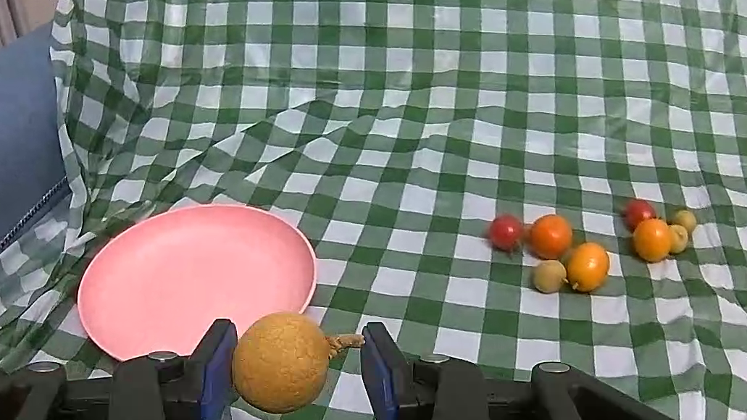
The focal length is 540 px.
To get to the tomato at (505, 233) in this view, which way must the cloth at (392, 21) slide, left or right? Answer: Right
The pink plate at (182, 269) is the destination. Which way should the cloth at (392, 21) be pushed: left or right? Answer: Left
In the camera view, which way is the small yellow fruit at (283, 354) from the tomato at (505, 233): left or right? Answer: Left
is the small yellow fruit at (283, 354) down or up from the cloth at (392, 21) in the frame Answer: Down
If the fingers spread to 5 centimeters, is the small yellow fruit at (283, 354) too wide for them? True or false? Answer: False
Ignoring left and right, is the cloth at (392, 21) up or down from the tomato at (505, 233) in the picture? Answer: Up
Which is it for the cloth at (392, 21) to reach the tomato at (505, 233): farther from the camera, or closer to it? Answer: Closer
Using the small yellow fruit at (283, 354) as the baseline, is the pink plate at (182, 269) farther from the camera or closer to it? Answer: Farther
